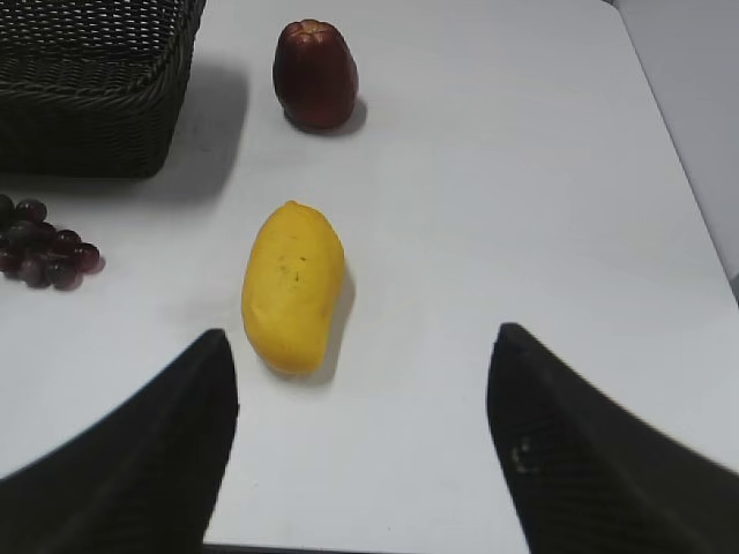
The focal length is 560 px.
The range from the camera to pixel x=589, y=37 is 589 mm.
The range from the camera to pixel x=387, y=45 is 579 mm.
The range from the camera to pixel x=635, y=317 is 376 mm.
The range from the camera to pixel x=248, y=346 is 368 mm.
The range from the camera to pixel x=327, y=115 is 474 mm.
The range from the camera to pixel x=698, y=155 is 457 mm.
